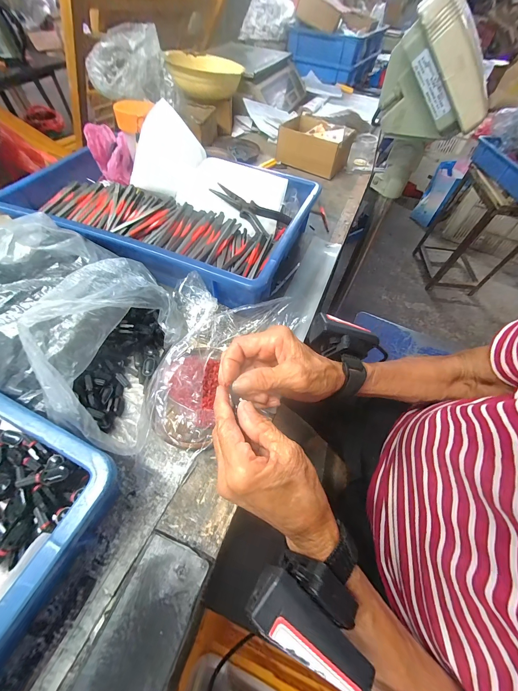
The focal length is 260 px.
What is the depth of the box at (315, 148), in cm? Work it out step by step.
Edges: (278, 131), (349, 155)
True size: about 17.4 cm
Apparent size = sqrt((349 - 278)^2 + (155 - 131)^2) = 75 px
Depth = focal length * true size / apparent size = 260 * 17.4 / 75 = 60.3 cm
